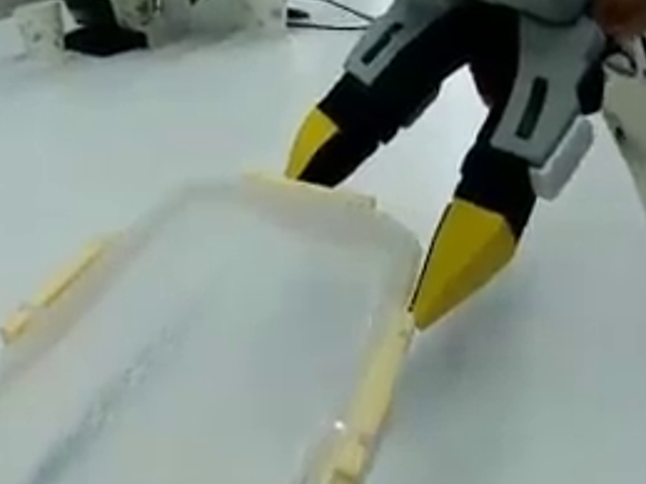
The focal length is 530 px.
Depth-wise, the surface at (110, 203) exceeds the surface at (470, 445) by 4.8 in.
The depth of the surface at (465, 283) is 7.0 in.
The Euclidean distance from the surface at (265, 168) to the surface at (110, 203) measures 4.5 in.
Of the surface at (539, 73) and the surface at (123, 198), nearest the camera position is the surface at (539, 73).
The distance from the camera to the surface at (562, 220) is 14.9 in.
